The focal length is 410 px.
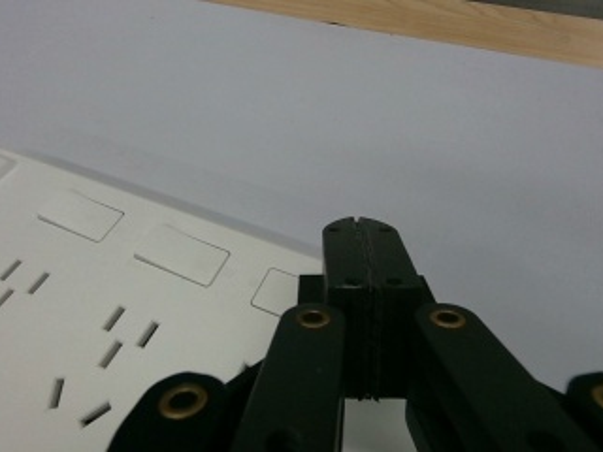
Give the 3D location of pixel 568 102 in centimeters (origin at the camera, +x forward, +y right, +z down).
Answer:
(19.7, 13.3, -6.2)

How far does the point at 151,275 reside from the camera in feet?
0.431

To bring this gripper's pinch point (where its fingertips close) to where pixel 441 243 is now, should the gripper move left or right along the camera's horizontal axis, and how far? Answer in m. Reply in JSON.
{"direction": "right", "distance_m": 0.040}

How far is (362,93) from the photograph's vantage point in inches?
8.45

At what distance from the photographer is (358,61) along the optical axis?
0.232 m

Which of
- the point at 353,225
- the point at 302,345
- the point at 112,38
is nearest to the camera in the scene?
the point at 302,345

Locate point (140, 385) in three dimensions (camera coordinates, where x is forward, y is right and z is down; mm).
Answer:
(112, -43, 43)

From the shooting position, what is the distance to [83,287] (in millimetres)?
131

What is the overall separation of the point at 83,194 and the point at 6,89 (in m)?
0.143

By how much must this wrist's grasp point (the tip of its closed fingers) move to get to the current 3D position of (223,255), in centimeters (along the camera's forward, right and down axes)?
(2.2, -3.9, 0.3)

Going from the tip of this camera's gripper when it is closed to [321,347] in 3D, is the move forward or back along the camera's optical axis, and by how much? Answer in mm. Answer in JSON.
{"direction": "back", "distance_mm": 48}

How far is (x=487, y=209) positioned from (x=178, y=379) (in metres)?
0.142

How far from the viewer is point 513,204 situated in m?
0.164

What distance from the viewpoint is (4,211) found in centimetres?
15.3

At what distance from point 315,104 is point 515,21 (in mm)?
177

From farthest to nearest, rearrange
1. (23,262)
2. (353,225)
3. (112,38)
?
(112,38) > (23,262) > (353,225)

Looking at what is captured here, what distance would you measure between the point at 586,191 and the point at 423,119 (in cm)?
7.8

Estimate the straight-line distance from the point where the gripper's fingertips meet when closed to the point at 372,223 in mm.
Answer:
10

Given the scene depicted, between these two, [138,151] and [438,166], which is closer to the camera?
[438,166]

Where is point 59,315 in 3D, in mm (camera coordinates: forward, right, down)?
(126, -73, 27)

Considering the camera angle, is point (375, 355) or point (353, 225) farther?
point (353, 225)

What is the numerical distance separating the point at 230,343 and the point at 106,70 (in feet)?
0.670

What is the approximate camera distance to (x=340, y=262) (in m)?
0.088

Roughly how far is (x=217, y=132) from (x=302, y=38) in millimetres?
92

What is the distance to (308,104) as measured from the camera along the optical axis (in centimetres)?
21.3

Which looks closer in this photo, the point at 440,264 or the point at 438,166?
the point at 440,264

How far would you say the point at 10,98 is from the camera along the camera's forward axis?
0.780ft
